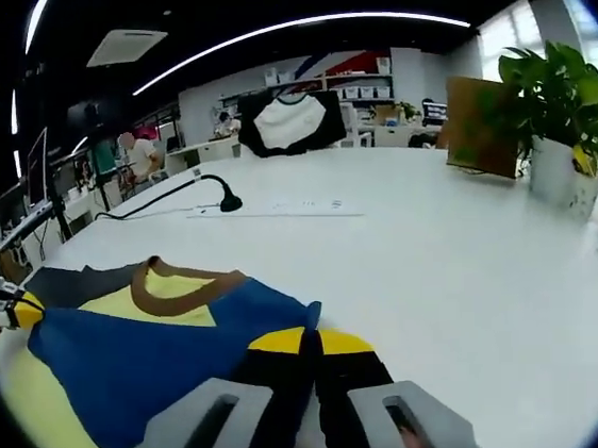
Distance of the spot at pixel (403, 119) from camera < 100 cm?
No.
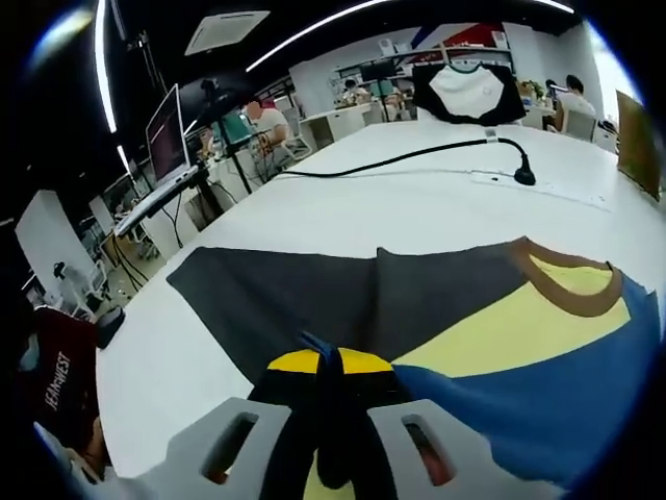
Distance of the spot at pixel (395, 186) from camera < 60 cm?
Yes.
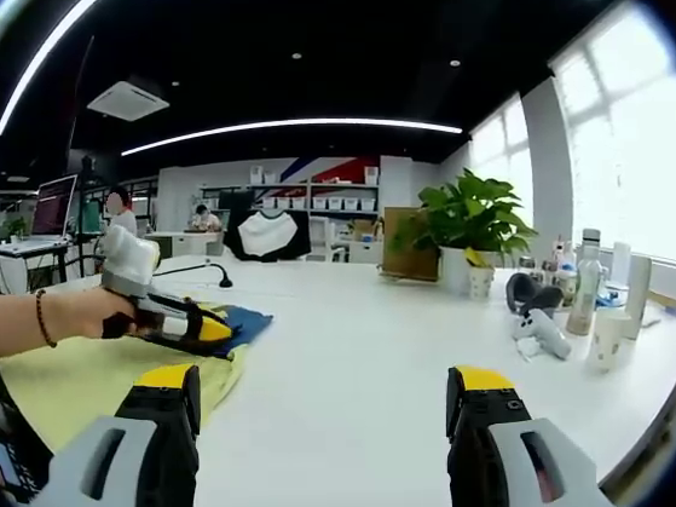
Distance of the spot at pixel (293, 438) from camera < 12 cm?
No.
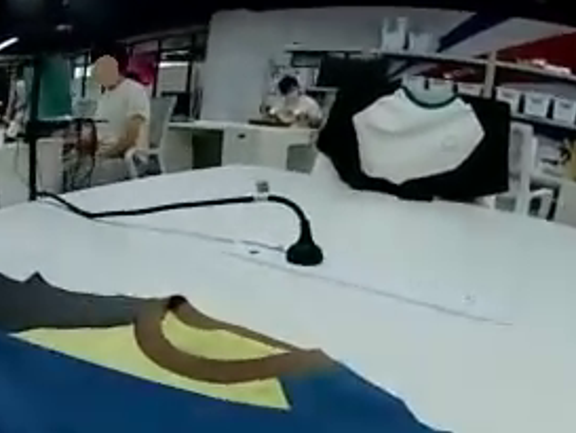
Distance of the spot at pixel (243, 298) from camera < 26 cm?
No.
